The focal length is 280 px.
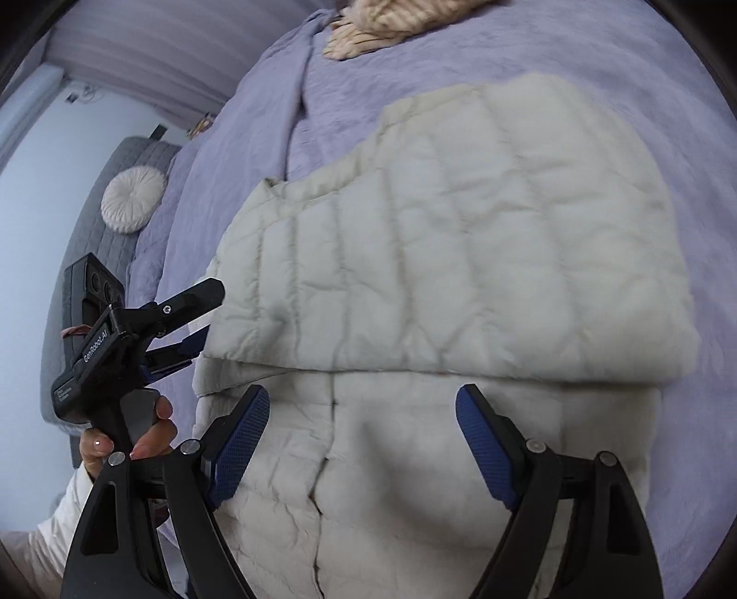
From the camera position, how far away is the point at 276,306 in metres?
0.207

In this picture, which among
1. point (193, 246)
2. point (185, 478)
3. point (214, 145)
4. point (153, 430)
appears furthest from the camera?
point (214, 145)

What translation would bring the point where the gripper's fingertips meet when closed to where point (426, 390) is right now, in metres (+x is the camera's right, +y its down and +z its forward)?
(0.033, 0.004, 0.015)

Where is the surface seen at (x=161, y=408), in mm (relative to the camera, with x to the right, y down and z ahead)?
(-149, 71, 163)

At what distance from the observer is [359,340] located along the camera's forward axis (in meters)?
0.170

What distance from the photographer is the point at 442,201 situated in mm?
148

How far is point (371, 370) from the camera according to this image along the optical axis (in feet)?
0.561

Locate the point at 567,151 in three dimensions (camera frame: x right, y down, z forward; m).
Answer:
(0.126, -0.099, 0.117)

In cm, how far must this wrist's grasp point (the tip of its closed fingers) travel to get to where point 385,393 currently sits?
3.4

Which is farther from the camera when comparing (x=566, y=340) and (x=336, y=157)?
(x=336, y=157)

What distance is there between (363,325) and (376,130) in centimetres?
19.1

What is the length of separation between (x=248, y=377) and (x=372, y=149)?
0.229 m

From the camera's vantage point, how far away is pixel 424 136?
0.176 meters

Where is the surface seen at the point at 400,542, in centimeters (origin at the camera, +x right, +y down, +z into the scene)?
(2.1, 12.5, 11.7)

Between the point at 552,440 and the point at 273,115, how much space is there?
59.1 centimetres

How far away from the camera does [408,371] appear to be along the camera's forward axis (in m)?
0.155

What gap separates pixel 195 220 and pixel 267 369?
1.636ft

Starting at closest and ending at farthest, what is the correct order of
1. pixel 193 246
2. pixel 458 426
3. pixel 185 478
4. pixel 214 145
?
pixel 185 478, pixel 458 426, pixel 193 246, pixel 214 145

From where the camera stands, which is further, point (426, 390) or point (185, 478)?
point (426, 390)

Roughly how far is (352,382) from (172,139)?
7.486 ft

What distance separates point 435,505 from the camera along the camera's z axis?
0.116 metres

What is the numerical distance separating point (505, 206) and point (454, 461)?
0.134 metres

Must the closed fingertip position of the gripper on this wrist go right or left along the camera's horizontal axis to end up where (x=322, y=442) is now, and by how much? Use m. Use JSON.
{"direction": "left", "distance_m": 0.027}

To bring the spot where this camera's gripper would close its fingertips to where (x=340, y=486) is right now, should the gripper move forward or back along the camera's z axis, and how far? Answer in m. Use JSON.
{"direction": "forward", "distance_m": 0.021}

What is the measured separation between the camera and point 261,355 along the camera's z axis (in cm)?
20.6

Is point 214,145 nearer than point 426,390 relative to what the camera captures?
No

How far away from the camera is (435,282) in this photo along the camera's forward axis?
14.3cm
